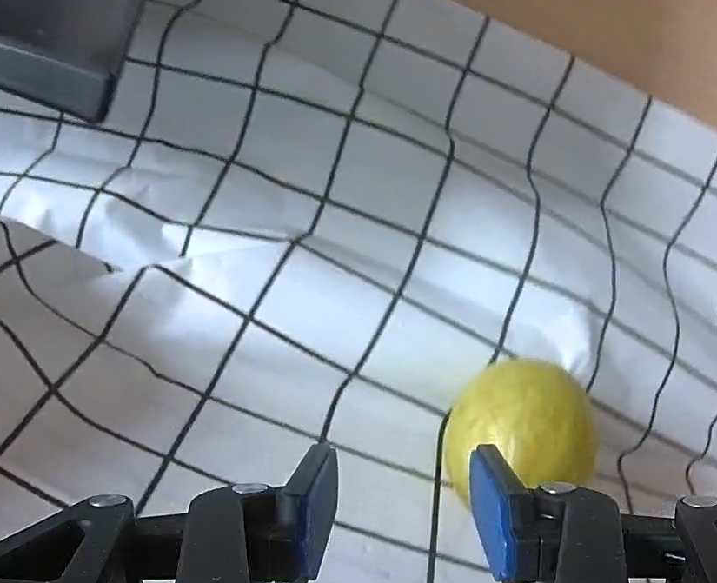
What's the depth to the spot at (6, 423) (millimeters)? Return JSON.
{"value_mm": 184}

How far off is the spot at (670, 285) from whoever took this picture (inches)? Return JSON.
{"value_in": 12.8}

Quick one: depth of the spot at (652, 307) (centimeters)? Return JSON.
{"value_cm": 29.7}

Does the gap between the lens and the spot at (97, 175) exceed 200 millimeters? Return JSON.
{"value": true}

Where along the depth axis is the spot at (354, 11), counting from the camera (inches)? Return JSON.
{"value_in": 12.2}

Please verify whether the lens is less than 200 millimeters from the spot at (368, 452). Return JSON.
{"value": false}

